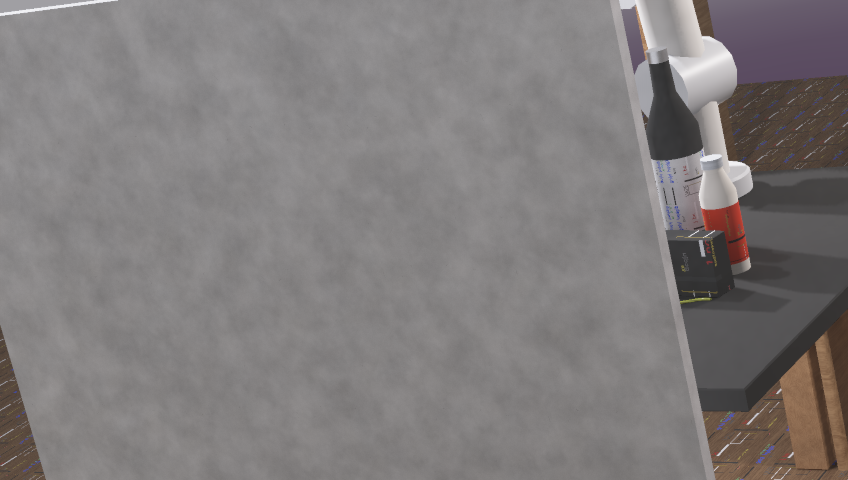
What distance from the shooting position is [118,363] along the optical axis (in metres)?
2.779

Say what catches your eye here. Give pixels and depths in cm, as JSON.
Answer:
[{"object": "bottle", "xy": [723, 211], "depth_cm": 284.5}]

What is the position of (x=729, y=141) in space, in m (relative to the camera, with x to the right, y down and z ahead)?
(0.962, -0.310, 6.607)

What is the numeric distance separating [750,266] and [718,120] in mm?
393

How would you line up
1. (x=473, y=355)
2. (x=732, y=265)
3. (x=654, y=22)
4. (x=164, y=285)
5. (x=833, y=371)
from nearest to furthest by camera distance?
(x=473, y=355) < (x=164, y=285) < (x=732, y=265) < (x=654, y=22) < (x=833, y=371)

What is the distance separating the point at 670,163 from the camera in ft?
9.636

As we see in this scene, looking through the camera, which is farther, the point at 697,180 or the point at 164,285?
the point at 697,180

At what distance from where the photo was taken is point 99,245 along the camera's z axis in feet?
8.926

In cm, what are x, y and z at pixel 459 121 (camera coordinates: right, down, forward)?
(4.0, -13.3, 235.6)

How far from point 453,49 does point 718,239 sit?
622 millimetres

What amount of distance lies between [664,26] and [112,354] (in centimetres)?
98.4

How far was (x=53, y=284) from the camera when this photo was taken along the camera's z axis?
2791 millimetres

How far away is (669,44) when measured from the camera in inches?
124.53

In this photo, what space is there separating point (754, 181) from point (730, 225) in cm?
45.0

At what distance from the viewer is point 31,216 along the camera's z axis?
276.8 cm

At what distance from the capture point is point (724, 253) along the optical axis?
280.0 centimetres

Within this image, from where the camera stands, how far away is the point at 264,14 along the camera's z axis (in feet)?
8.032

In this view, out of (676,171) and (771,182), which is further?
(771,182)
